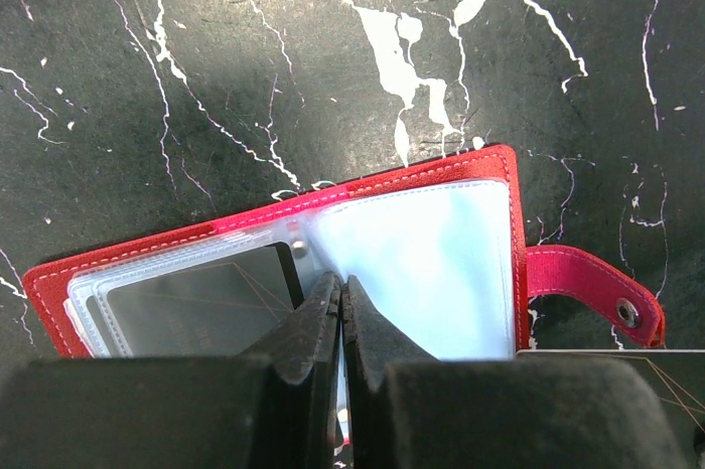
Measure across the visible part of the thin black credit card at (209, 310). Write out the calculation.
True span: about 5.9 cm
Endpoints: (122, 334), (299, 286)
Apparent span = sqrt((299 - 122)^2 + (334 - 286)^2) = 183 px
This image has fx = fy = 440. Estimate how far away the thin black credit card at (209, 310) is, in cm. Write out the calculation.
Distance = focal length * true span / apparent span = 440 * 5.9 / 183 = 14.2 cm
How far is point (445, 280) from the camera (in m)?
0.150
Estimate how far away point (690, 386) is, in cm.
12.0
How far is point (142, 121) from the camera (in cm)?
12.3
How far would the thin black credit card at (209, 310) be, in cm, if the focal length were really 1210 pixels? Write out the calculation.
Distance = focal length * true span / apparent span = 1210 * 5.9 / 183 = 39.0 cm
